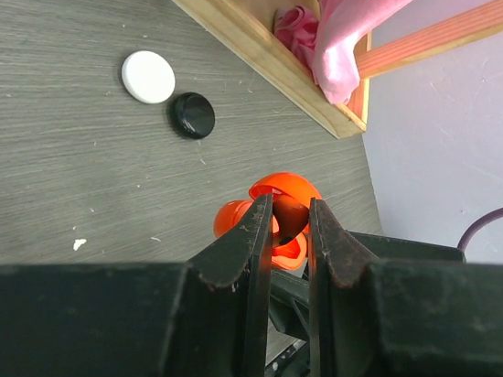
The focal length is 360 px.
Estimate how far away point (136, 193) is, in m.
0.32
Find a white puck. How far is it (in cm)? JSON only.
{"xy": [148, 77], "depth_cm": 32.9}
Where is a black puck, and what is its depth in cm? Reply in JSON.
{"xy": [193, 115], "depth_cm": 35.8}
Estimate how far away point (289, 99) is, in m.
0.52
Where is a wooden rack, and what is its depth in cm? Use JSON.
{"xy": [265, 45], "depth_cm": 42.5}
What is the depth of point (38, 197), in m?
0.26
